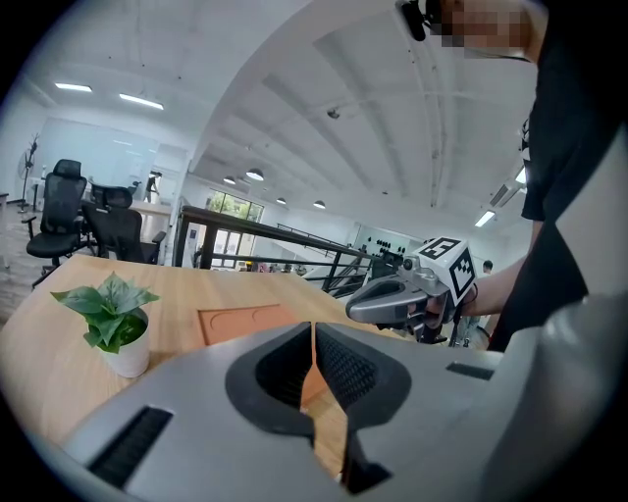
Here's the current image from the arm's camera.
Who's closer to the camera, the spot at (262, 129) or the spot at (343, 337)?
the spot at (343, 337)
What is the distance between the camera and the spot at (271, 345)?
0.07 meters
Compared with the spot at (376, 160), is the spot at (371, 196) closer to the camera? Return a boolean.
false
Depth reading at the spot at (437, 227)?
4.47 meters
